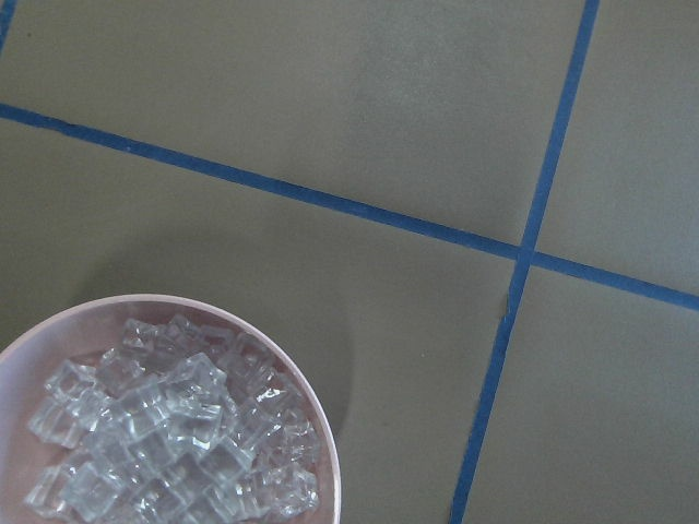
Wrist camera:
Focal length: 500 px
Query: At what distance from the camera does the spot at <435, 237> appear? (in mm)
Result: 356 mm.
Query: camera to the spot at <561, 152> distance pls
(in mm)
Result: 360 mm.
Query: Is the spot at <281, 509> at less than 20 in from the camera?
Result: Yep.
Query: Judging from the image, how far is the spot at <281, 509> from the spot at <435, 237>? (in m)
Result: 0.200 m.
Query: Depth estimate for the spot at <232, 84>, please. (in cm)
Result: 36.0 cm.
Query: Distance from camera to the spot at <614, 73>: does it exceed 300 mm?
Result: Yep.
